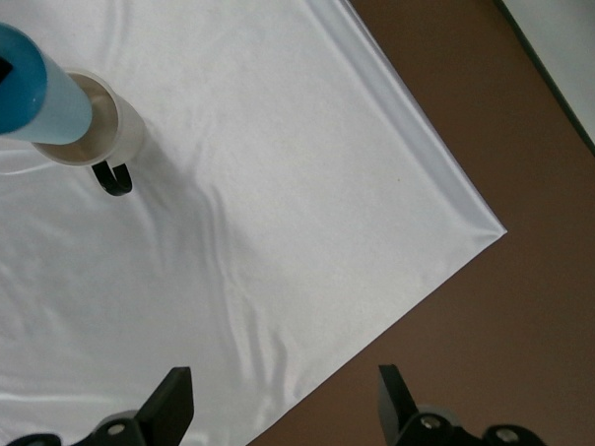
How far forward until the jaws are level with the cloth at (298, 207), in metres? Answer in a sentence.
Only counting the approach direction, the cloth at (298, 207) is forward of the fingertip plane by 0.332 metres.
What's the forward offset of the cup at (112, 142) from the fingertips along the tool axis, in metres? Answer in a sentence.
Along the gripper's pointing direction, the cup at (112, 142) lies ahead of the fingertips by 0.226 metres.
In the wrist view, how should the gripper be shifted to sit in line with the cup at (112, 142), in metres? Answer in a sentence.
In the plane perpendicular to the gripper's axis, the tool must move to align with the cup at (112, 142) by 0.181 metres left and 0.129 metres up.
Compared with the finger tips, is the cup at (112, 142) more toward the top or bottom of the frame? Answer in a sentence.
The cup at (112, 142) is nearer the top of the frame than the finger tips.
